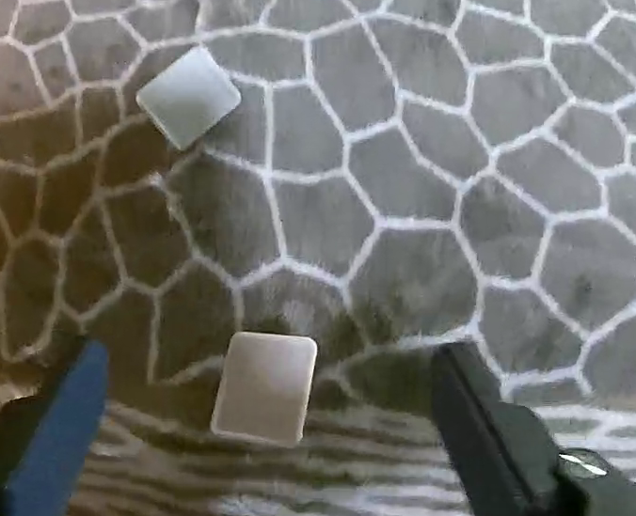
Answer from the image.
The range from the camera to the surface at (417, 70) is 18.5 cm.
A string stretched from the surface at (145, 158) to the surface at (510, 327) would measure 12.3 cm.
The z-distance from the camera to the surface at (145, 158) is 17.9 cm.
